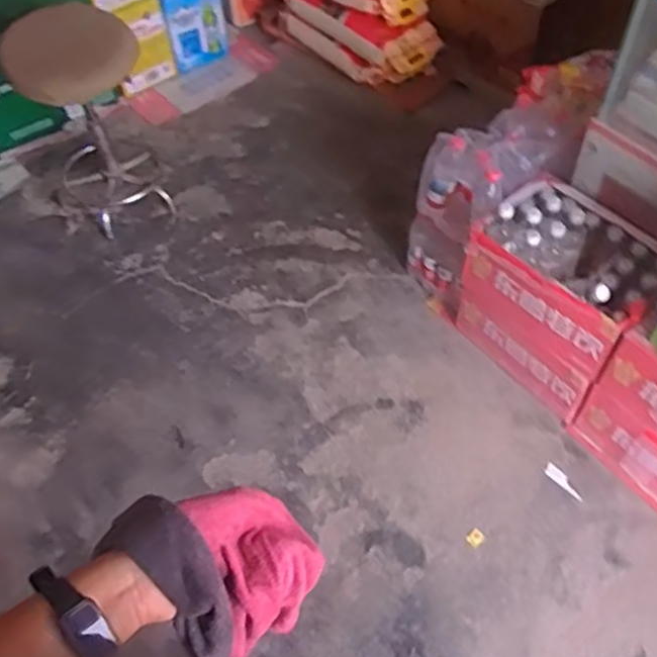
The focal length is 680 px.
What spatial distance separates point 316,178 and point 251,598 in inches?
66.79

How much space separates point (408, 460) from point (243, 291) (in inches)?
25.38

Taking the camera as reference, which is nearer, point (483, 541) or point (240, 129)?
point (483, 541)

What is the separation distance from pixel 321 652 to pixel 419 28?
179.1 cm

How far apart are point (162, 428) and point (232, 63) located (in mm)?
1411

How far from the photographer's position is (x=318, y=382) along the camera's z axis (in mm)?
1675

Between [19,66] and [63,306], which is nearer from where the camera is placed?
[19,66]

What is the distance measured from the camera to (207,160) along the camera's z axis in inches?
85.57

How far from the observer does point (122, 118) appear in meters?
2.24

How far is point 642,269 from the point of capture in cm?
135.8

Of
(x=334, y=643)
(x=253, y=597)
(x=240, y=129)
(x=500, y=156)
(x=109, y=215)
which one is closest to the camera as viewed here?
(x=253, y=597)

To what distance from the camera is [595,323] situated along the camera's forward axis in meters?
1.32

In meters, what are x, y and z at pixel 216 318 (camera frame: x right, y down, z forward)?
(-0.283, -0.021, 1.787)

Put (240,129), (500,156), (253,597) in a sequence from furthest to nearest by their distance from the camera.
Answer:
(240,129)
(500,156)
(253,597)

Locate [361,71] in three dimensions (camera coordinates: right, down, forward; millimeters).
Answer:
(107, -789, 2193)

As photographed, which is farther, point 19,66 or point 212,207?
point 212,207

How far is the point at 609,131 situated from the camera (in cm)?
140.1

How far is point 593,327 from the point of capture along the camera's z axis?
4.343 feet

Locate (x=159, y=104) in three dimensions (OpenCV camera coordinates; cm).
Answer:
(-52.7, -69.8, 228.6)

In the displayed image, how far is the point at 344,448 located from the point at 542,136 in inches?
33.01

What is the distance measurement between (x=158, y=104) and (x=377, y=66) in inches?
27.64

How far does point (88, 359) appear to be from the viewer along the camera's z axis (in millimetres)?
1723

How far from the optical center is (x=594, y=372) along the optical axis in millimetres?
1385
